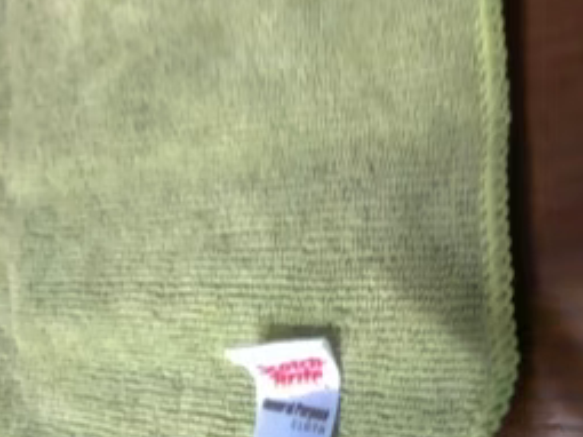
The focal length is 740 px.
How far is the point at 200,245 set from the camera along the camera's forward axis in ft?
0.55

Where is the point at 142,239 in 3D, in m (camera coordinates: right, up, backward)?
(-0.034, -0.005, -0.180)

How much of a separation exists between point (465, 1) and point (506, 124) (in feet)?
0.07

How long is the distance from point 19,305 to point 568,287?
0.15 m

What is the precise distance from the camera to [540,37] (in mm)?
123

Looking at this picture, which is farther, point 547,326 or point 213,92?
point 213,92

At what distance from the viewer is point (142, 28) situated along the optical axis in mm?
183

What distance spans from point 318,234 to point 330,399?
1.26 inches

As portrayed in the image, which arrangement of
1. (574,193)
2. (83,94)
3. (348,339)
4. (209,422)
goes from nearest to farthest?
1. (574,193)
2. (348,339)
3. (209,422)
4. (83,94)

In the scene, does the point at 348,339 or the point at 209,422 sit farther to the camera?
the point at 209,422

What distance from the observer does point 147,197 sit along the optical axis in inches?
7.11

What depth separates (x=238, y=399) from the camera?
0.16m

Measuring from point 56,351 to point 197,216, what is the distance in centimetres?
6.2

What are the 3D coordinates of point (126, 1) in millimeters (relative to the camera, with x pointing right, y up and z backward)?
(-38, 52, -188)

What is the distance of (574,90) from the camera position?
118 millimetres

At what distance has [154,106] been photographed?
0.18m

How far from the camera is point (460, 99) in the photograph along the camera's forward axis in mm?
126

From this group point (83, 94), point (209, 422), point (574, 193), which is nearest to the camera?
point (574, 193)

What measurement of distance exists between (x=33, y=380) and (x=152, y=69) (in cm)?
8.9

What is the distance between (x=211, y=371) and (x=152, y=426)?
0.075ft

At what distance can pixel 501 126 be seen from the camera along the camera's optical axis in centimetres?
12.2

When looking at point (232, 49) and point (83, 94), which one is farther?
point (83, 94)

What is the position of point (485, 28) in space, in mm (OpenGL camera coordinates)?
(33, 32, -123)
